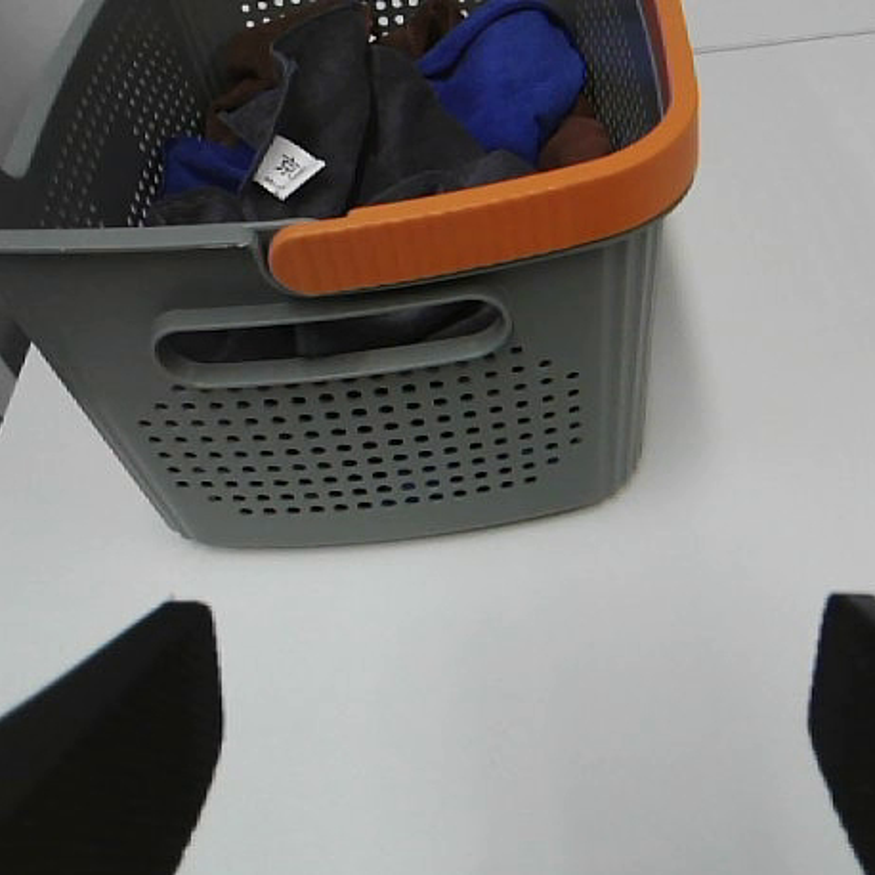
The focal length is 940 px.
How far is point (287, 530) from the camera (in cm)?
41.7
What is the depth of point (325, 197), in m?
0.438
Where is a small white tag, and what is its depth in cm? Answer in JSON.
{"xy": [285, 167], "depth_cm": 43.9}
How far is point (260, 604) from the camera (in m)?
0.419
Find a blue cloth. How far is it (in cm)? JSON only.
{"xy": [507, 71], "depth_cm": 52.5}
